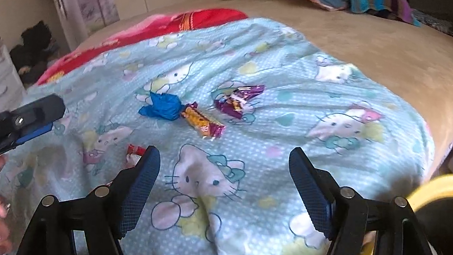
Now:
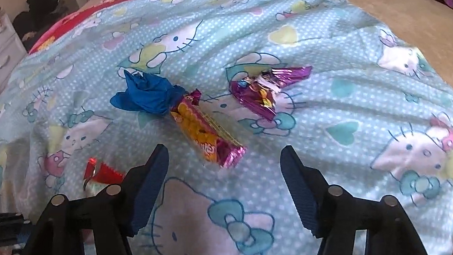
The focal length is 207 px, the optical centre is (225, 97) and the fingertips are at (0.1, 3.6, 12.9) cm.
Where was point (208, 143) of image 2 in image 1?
[204, 126]
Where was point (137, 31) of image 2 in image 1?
[146, 70]
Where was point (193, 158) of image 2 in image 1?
[196, 135]
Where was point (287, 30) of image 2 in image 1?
[250, 65]
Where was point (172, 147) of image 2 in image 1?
[184, 132]
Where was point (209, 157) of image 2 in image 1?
[205, 133]
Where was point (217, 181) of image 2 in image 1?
[210, 146]
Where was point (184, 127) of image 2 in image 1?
[190, 119]
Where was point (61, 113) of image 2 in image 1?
[95, 123]
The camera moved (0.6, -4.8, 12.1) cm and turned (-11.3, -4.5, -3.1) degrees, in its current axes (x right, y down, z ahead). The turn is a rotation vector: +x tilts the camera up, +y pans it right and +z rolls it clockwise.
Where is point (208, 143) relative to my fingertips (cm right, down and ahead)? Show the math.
In image 1: (204, 126)
Lens distortion: small
With the camera's turn undone = (204, 126) rotated by (11.3, 4.5, 3.1) degrees = (220, 84)
Disparity in y = 84 - 143 = -59 px
Pixels from centre = 84 - 97 = -13 px
Depth = (focal length · move down - pixels from centre · move ahead) / disparity = (207 · (-4.8) - (-13) · 12.1) / (-59) = (-993.6 - (-157.3)) / (-59) = -836.3 / (-59) = 14.2 cm
Right of the camera = (x - centre x) · depth / focal length = (208 - 225) · 14.2 / 207 = -1.2 cm
Down from the camera = (y - centre y) · depth / focal length = (143 - 97) · 14.2 / 207 = 3.2 cm
Offset = (right, down, depth) - fingertips = (-1.2, 3.2, 14.2) - (0.1, 3.6, 12.9) = (-1.3, -0.4, 1.3) cm
Would closing now pinch that exact spot? maybe
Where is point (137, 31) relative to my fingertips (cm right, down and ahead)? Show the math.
In image 1: (146, 70)
Lens distortion: too large to triangulate
Estimated depth ≈ 28.7 cm
Right of the camera ≈ -13.6 cm
Down from the camera ≈ -10.1 cm
Offset = (right, down, depth) - fingertips = (-13.6, -10.1, 28.7) - (0.1, 3.6, 12.9) = (-13.7, -13.7, 15.8) cm
Would closing now pinch that exact spot? no
